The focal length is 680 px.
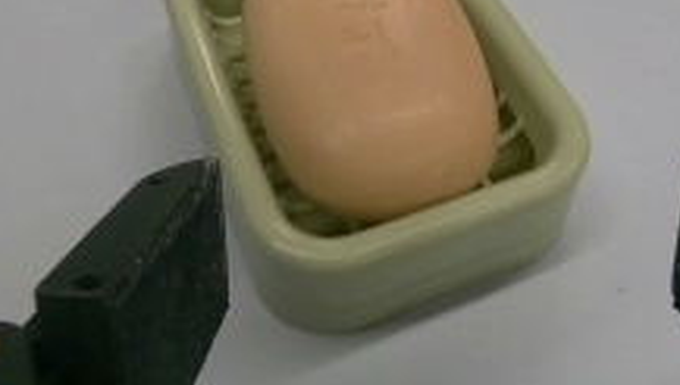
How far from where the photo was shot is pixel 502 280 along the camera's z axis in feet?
0.566

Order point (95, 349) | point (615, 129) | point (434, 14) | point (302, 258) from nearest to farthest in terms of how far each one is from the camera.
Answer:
point (95, 349) < point (302, 258) < point (434, 14) < point (615, 129)

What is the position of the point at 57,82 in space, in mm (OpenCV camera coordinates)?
(-86, -34, 211)

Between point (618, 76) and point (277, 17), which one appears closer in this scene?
point (277, 17)

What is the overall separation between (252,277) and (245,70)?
57 mm

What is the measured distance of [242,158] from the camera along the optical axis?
15.6 centimetres

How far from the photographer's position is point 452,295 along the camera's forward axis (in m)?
0.170

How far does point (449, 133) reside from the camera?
15.2cm

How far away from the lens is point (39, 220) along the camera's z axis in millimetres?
185

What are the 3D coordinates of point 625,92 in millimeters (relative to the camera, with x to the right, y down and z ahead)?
(89, -31, 205)

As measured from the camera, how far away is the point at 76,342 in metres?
0.069

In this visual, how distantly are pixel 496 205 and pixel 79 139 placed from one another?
0.399 feet

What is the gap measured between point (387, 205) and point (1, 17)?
15.4 centimetres

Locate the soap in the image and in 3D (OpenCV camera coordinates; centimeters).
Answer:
(368, 73), at (0.7, -2.7, 15.4)

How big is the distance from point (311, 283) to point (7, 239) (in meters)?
0.087

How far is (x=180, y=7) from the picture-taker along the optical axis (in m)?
0.182

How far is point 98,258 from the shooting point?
7.4 centimetres

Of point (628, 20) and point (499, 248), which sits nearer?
point (499, 248)
